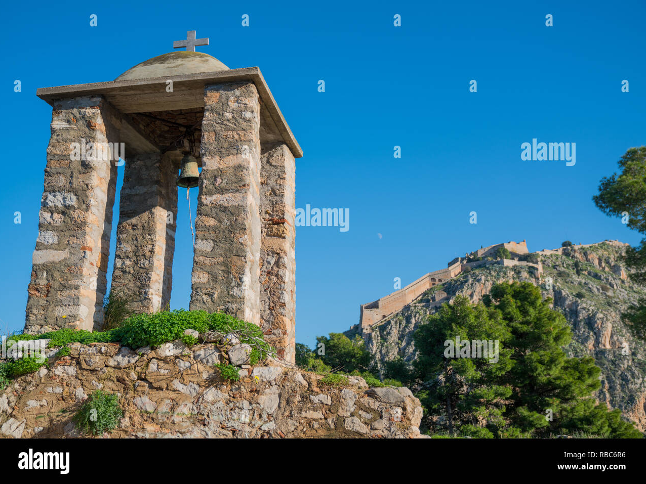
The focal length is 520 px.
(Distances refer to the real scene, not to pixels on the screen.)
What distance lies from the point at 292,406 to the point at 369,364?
31415mm

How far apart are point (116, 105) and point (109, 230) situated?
1.95m

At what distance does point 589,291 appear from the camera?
2985 inches

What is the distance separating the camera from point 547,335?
83.4 feet

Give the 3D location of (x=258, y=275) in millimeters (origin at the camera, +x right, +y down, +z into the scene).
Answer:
(-884, 458, 7186)

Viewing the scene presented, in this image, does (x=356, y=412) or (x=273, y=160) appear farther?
(x=273, y=160)

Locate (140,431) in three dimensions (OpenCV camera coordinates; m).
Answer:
(-1.87, 1.95, 5.38)

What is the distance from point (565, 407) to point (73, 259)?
73.2 feet

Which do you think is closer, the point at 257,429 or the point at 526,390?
the point at 257,429

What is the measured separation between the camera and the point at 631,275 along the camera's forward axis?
17.3 meters

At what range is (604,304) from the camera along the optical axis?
7101 centimetres

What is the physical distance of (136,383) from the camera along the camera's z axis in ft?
18.5

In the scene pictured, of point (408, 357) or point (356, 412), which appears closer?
point (356, 412)

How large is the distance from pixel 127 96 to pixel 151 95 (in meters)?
0.37

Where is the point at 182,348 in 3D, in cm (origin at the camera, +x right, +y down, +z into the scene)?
(-153, 116, 572)

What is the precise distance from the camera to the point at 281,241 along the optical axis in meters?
8.48

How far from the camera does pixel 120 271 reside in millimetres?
8821

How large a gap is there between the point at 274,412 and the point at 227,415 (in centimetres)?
49

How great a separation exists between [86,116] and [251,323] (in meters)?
4.01

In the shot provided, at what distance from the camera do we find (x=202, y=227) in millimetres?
6884

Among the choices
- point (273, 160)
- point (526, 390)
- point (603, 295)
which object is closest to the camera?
point (273, 160)

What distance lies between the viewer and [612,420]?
23150mm

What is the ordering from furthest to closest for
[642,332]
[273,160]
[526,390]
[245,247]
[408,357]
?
[408,357]
[526,390]
[642,332]
[273,160]
[245,247]
